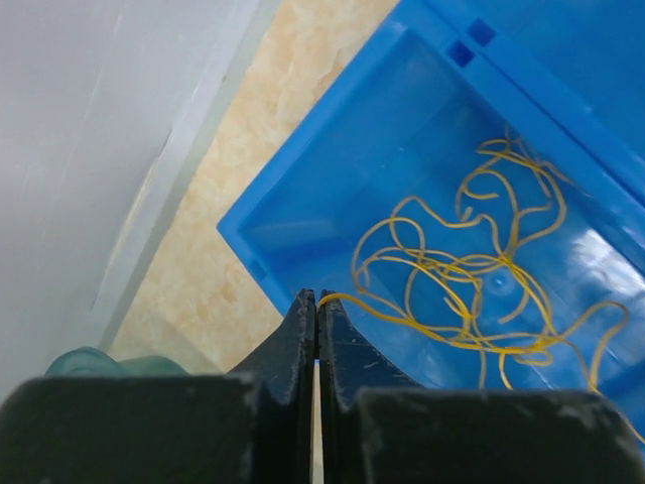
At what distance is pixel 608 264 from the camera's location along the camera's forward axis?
0.253 m

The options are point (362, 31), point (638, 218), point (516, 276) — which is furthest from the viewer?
point (362, 31)

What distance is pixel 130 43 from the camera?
0.312 meters

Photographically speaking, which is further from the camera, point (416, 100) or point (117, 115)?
point (117, 115)

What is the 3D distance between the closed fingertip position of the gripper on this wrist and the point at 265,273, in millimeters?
88

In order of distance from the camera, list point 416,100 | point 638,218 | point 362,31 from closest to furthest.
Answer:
point 638,218 < point 416,100 < point 362,31

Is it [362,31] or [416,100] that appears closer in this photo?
[416,100]

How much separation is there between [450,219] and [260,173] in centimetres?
13.4

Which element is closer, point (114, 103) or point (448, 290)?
point (448, 290)

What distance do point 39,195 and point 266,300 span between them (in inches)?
7.75

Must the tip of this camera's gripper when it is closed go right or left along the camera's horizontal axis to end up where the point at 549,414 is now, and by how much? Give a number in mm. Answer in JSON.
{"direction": "right", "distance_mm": 19}

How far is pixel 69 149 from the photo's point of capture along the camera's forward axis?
330 millimetres

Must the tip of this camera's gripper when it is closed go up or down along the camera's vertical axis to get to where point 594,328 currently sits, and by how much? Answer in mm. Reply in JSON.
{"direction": "down", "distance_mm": 32}

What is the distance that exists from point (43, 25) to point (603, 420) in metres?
0.332

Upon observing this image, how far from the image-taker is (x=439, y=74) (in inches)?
9.54

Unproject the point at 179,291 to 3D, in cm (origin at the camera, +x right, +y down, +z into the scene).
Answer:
(-13.6, 4.8, 41.5)

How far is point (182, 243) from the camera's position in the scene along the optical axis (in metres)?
0.407

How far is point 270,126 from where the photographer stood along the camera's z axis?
0.352m

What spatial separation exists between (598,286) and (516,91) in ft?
0.489

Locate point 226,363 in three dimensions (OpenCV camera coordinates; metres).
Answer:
(-0.088, 0.111, 0.396)

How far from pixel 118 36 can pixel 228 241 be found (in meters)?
0.181

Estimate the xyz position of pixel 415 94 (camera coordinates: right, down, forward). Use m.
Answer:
(0.052, -0.083, 0.244)

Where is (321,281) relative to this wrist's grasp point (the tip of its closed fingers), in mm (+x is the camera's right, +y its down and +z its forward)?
(1, 4, 108)

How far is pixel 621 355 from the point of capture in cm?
25.4

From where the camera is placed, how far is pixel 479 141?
0.278 meters

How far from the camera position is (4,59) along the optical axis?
257mm

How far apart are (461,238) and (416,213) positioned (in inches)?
1.34
